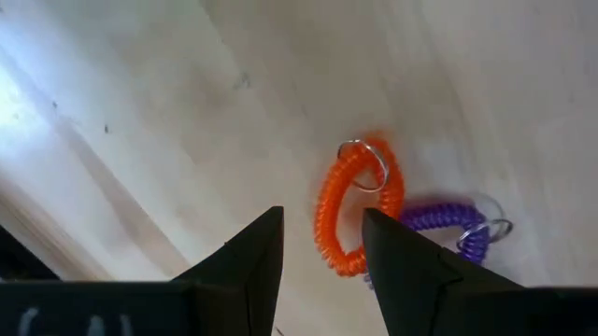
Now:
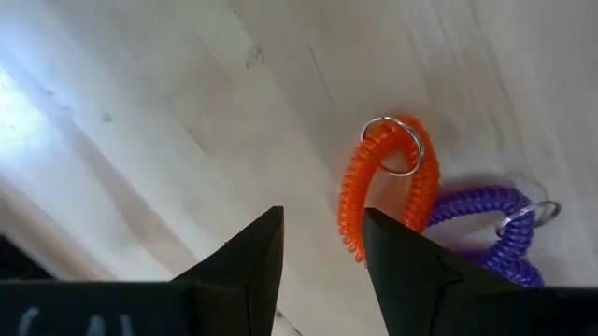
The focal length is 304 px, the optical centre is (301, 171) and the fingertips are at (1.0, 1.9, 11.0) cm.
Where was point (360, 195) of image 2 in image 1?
[334, 208]
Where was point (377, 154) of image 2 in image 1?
[349, 172]
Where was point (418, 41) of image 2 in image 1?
[382, 67]
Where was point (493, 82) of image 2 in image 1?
[452, 109]
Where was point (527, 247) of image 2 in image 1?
[482, 260]
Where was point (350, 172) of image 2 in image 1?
[326, 186]
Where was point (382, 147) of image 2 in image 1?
[353, 166]
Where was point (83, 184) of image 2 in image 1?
[83, 188]
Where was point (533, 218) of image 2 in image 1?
[487, 234]
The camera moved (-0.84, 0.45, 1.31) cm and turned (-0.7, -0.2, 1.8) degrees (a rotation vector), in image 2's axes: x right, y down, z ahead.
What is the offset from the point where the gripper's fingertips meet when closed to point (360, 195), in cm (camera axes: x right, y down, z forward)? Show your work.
In image 1: (334, 208)
Lens distortion: small
Corrected for the turn = (334, 208) rotated by (0.7, 0.2, -1.8) degrees = (336, 203)
Disparity in x = 336 - 360 = -24 px
Pixels from centre = 336 - 301 = 35 px
Depth = (focal length * move right - pixels from centre * move ahead) / disparity = (304 * (-0.84) - 35 * 1.31) / (-24) = (-255.36 - 45.85) / (-24) = -301.21 / (-24) = 12.6 cm
Right of the camera = (x - centre x) * depth / focal length = (360 - 301) * 12.6 / 304 = 2.4 cm
Down from the camera = (y - centre y) * depth / focal length = (195 - 171) * 12.6 / 304 = 1.0 cm
Offset = (right, down, depth) - fingertips = (2.4, 1.0, 12.6) - (1.0, 1.9, 11.0) = (1.4, -0.9, 1.6) cm
Between the fingers? no
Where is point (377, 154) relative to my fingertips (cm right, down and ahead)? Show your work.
In image 1: (349, 172)
Lens distortion: small
Corrected for the turn = (349, 172) rotated by (0.7, 0.2, -1.8) degrees = (350, 167)
Disparity in x = 350 - 377 = -27 px
Pixels from centre = 350 - 301 = 49 px
Depth = (focal length * move right - pixels from centre * move ahead) / disparity = (304 * (-0.84) - 49 * 1.31) / (-27) = (-255.36 - 64.19) / (-27) = -319.55 / (-27) = 11.8 cm
Right of the camera = (x - centre x) * depth / focal length = (377 - 301) * 11.8 / 304 = 3.0 cm
Down from the camera = (y - centre y) * depth / focal length = (154 - 171) * 11.8 / 304 = -0.7 cm
Offset = (right, down, depth) - fingertips = (3.0, -0.7, 11.8) - (1.0, 1.9, 11.0) = (2.0, -2.6, 0.8) cm
Between the fingers? no
